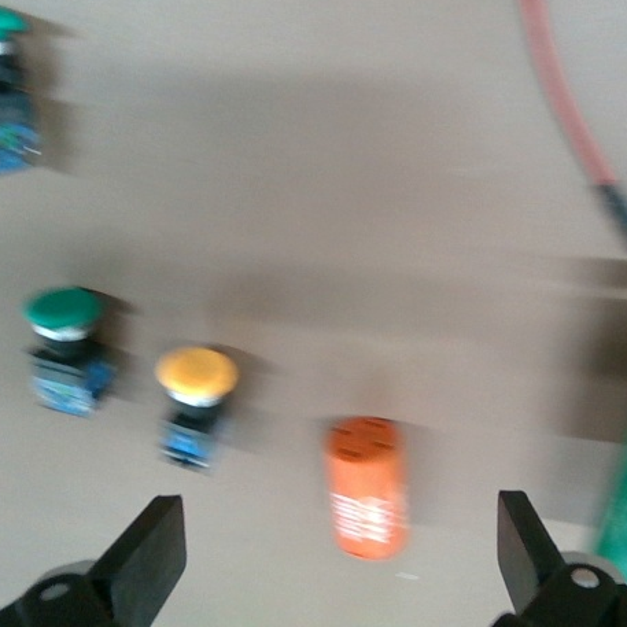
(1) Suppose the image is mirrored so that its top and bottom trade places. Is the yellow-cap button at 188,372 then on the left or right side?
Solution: left
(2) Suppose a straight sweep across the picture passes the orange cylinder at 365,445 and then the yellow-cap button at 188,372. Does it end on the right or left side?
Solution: left
